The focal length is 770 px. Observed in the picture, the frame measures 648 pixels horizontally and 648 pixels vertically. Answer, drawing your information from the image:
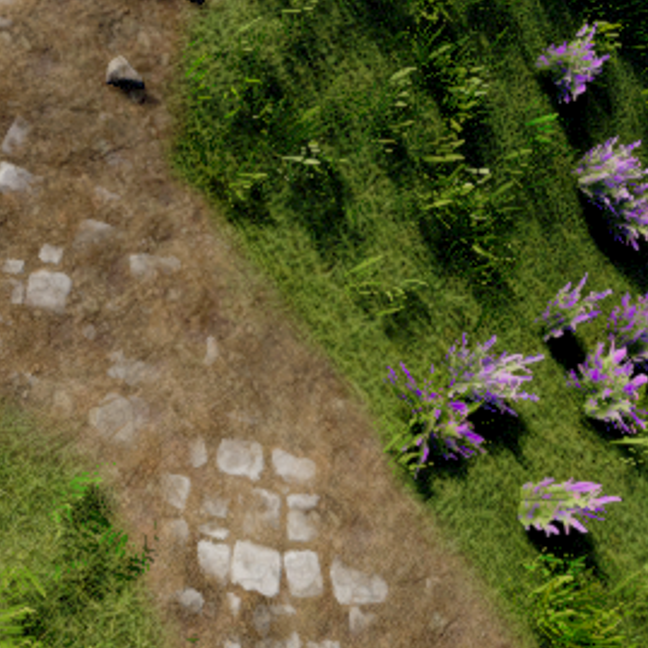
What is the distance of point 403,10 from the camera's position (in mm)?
6568

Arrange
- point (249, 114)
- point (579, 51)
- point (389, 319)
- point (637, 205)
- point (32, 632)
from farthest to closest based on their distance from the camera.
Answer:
point (637, 205)
point (579, 51)
point (389, 319)
point (249, 114)
point (32, 632)

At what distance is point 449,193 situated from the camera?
6825mm

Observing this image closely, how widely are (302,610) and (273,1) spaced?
453 cm

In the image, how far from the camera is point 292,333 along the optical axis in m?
5.96

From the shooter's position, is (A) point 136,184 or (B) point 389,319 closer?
(A) point 136,184

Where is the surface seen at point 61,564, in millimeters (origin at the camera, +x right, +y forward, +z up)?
(-1456, 4390, -1285)

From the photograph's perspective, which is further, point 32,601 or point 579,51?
point 579,51

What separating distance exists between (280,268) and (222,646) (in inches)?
103

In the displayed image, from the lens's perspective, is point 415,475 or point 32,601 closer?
point 32,601

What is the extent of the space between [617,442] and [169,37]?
504cm

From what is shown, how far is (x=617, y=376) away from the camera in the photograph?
23.2ft

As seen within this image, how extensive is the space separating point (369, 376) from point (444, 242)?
1466 millimetres

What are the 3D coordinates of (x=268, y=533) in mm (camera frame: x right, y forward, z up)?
(-392, 5340, -1309)

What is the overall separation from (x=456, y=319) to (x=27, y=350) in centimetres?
356

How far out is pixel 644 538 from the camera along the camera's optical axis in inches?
274

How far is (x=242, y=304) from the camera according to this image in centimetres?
578

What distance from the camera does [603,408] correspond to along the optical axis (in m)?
7.12

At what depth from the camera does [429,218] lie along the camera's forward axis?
678cm

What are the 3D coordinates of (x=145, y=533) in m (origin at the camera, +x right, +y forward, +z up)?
(-1.11, 4.93, -1.24)

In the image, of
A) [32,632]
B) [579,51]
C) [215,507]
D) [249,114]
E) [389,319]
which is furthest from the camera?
[579,51]

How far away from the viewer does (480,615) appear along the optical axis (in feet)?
19.2

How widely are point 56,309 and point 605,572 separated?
460 centimetres
